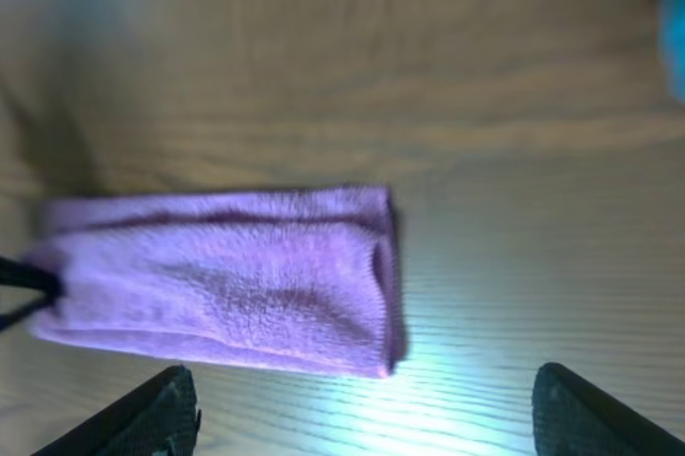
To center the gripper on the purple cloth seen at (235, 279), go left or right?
left

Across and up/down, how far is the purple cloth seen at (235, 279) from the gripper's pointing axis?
left by 0.085 m, down by 0.094 m

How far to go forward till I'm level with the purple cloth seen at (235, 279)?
0.205 m

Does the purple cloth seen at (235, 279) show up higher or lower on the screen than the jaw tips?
higher

